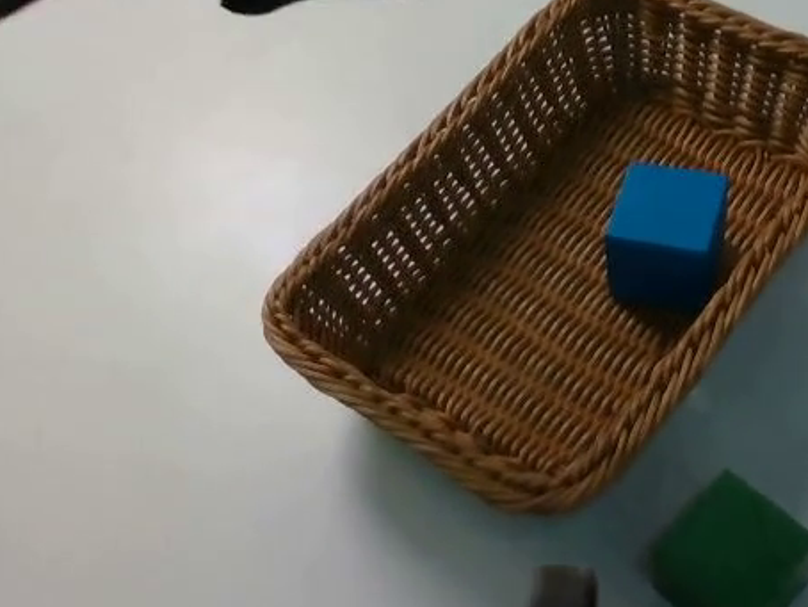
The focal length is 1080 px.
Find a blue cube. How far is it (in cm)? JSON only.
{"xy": [666, 234], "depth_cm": 51.4}
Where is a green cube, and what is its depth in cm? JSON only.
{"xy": [734, 558], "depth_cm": 44.2}
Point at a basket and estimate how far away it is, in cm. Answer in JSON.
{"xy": [488, 474], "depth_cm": 45.4}
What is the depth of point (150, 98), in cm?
69.1
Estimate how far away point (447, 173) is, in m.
0.57
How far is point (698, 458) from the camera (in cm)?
52.3
